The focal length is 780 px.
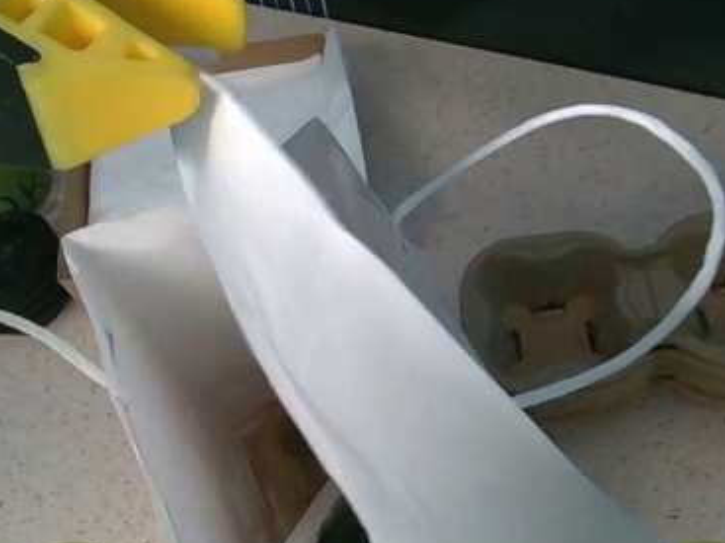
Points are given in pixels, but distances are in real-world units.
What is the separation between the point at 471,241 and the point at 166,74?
16.70 inches

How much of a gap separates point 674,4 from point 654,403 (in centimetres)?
30.1

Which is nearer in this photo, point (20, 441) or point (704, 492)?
point (704, 492)

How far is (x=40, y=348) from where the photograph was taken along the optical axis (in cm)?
59.1

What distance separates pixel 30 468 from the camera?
535 mm

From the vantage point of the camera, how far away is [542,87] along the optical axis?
65.8 centimetres

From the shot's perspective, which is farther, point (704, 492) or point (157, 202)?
point (157, 202)

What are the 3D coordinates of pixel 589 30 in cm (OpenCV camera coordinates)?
(18.5, -19.6, 63.0)

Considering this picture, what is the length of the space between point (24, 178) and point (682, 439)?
52.6cm

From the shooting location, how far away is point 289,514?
43.3 centimetres

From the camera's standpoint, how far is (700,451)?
47.0cm

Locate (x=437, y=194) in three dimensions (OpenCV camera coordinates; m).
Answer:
(0.059, -0.060, 0.613)

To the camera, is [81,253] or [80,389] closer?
[81,253]

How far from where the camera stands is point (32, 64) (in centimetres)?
16.5

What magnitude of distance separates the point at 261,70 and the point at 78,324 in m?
0.26

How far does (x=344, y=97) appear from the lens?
0.58 metres

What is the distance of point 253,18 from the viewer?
76.8 cm
